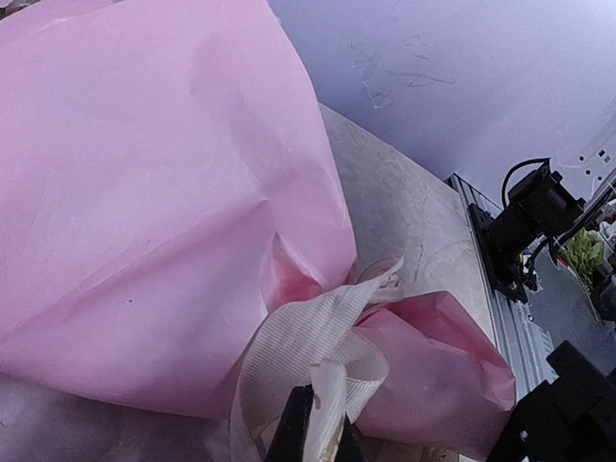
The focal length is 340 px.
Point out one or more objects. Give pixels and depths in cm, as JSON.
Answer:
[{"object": "beige table", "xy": [404, 217], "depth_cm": 37.3}, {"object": "pink paper-cone bouquet", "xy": [144, 192], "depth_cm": 13.1}, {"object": "cream woven ribbon", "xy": [306, 351], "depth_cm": 11.4}]

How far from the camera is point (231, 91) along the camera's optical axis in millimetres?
162

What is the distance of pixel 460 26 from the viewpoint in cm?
46.2

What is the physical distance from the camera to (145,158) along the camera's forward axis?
136mm

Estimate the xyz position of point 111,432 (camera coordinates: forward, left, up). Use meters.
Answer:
(0.109, 0.083, -0.085)

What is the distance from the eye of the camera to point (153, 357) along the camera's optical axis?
105mm

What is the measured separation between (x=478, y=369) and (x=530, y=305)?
332 mm

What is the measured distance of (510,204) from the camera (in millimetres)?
404

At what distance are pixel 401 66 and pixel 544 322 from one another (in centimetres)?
46.5

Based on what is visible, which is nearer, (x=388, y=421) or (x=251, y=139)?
(x=388, y=421)

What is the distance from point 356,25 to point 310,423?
59.1 cm

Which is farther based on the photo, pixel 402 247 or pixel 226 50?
pixel 402 247

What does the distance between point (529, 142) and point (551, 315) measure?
13.57 inches

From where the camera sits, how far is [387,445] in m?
0.146

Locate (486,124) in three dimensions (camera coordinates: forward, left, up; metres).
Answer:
(0.555, -0.331, 0.200)

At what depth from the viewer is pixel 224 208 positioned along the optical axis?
0.150 meters

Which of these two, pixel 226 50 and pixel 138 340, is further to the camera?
pixel 226 50

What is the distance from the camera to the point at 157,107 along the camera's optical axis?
14.3 cm
